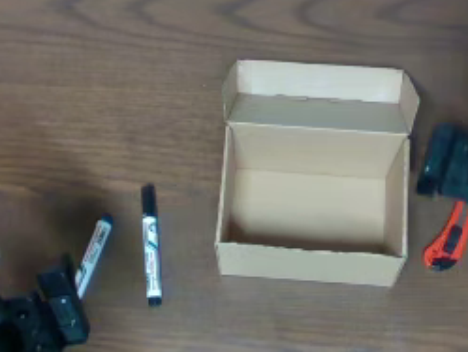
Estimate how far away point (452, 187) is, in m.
0.815
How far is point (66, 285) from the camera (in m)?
0.663
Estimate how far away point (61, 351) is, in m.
0.670
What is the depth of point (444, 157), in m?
0.840
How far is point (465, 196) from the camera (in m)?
0.814
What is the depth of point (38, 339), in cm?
65.9
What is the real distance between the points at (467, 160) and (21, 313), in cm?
43.2
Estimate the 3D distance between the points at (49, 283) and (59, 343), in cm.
4.8
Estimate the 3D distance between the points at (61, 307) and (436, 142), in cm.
39.7
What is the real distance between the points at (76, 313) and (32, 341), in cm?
3.9
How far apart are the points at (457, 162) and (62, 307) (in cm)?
39.1
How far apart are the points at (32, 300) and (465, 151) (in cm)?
42.4
